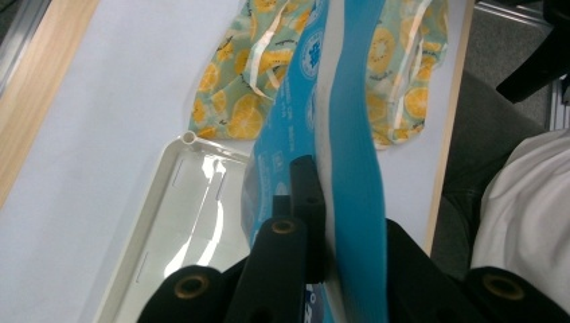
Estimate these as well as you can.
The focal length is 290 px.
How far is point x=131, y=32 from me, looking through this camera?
Point x=131, y=32 sits about 38.2 cm away.
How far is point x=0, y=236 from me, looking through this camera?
Point x=0, y=236 sits about 32.8 cm away.
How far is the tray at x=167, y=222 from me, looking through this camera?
The tray at x=167, y=222 sits about 34.5 cm away.
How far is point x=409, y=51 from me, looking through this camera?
Point x=409, y=51 sits about 32.8 cm away.
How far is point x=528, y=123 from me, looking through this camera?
Point x=528, y=123 sits about 53.0 cm away.
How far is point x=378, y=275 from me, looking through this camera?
Point x=378, y=275 sits about 6.2 cm away.
